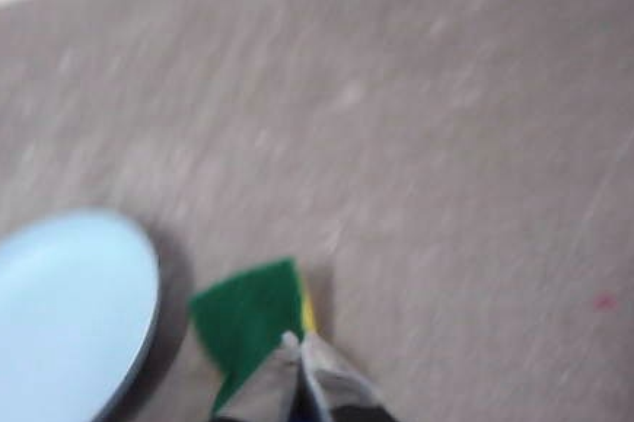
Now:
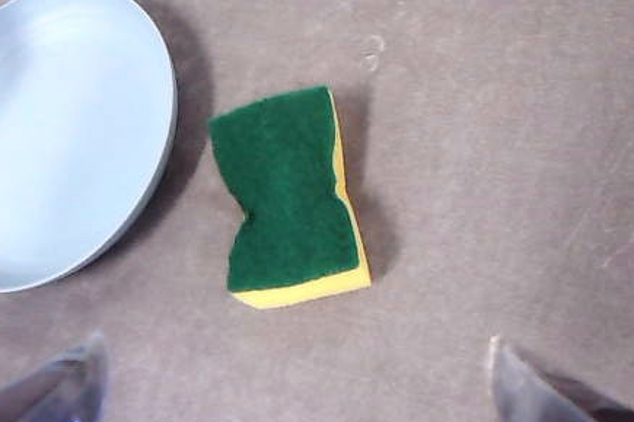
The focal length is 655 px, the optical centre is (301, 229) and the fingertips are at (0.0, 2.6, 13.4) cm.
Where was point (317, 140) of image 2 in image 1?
[286, 301]
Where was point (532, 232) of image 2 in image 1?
[493, 360]
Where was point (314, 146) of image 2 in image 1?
[283, 306]
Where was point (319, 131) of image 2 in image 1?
[288, 293]
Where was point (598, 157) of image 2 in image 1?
[535, 290]
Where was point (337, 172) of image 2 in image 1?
[308, 327]
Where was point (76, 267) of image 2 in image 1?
out of view
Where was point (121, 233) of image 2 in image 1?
[106, 414]
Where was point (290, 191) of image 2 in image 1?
[265, 345]
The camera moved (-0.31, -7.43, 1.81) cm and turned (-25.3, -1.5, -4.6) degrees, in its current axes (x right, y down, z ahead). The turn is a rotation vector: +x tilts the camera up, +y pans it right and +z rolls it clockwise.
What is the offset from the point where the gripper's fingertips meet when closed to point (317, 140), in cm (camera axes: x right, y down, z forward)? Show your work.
In image 1: (286, 301)
Lens distortion: small
With the camera's turn undone = (286, 301) rotated by (25.3, 1.5, 4.6) degrees = (309, 3)
Shift in y = 3 - 140 = -137 px
Pixels from centre = 3 - 229 = -226 px
Depth = (focal length * move down - pixels from centre * move ahead) / shift = (655 * (-7.43) - (-226) * 1.81) / (-137) = (-4866.65 - (-409.06)) / (-137) = -4457.59 / (-137) = 32.5 cm
Right of the camera = (x - centre x) * depth / focal length = (317 - 301) * 32.5 / 655 = 0.8 cm
Down from the camera = (y - centre y) * depth / focal length = (140 - 229) * 32.5 / 655 = -4.4 cm
From the fingertips = (right, down, depth) - fingertips = (0.8, -4.4, 32.5) - (0.0, 2.6, 13.4) = (0.8, -7.0, 19.1) cm
Between the fingers? no
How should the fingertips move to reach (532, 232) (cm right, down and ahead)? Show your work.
In image 1: (493, 360)
Lens distortion: small
With the camera's turn undone = (493, 360) rotated by (25.3, 1.5, 4.6) degrees = (514, 82)
Shift in y = 82 - 232 = -150 px
Pixels from centre = 82 - 229 = -147 px
Depth = (focal length * move down - pixels from centre * move ahead) / shift = (655 * (-7.43) - (-147) * 1.81) / (-150) = (-4866.65 - (-266.07)) / (-150) = -4600.58 / (-150) = 30.7 cm
Right of the camera = (x - centre x) * depth / focal length = (532 - 301) * 30.7 / 655 = 10.8 cm
Down from the camera = (y - centre y) * depth / focal length = (232 - 229) * 30.7 / 655 = 0.1 cm
From the fingertips = (right, down, depth) - fingertips = (10.8, 0.1, 30.7) - (0.0, 2.6, 13.4) = (10.8, -2.5, 17.3) cm
Between the fingers? no
